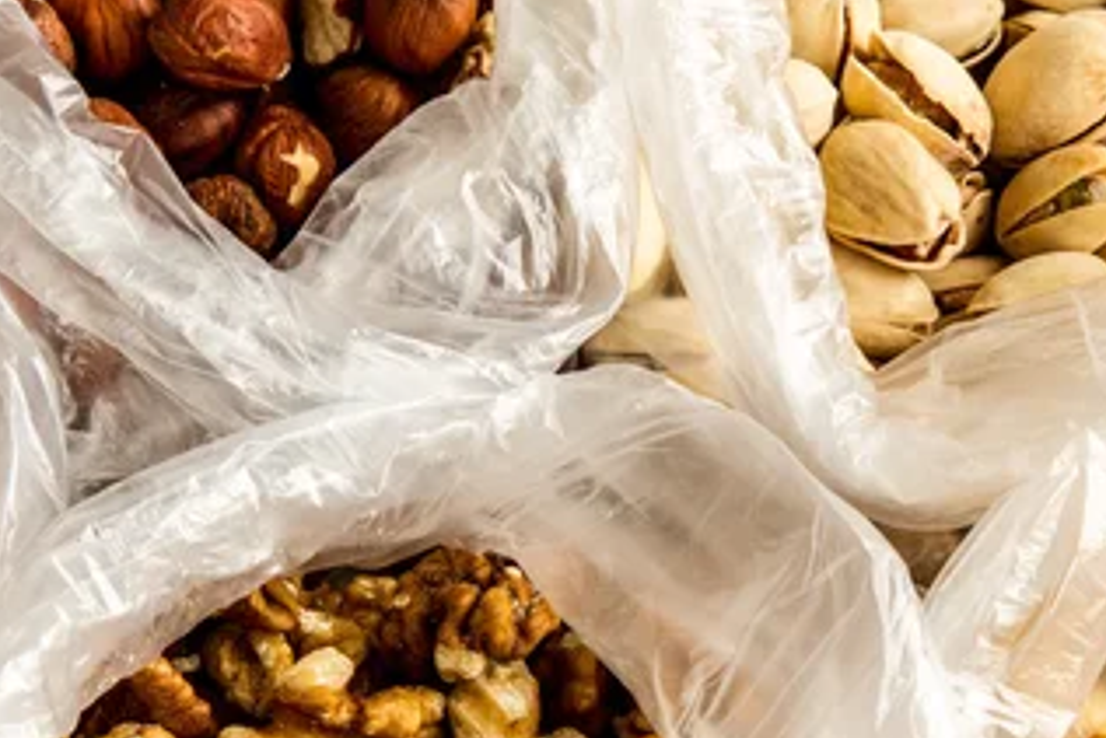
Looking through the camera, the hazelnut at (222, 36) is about 35.1cm away.
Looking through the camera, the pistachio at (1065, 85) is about 35.9cm away.
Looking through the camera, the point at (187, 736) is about 33.6cm away.
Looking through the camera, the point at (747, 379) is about 34.5cm away.
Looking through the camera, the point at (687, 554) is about 33.1cm away.
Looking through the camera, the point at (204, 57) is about 35.2cm away.
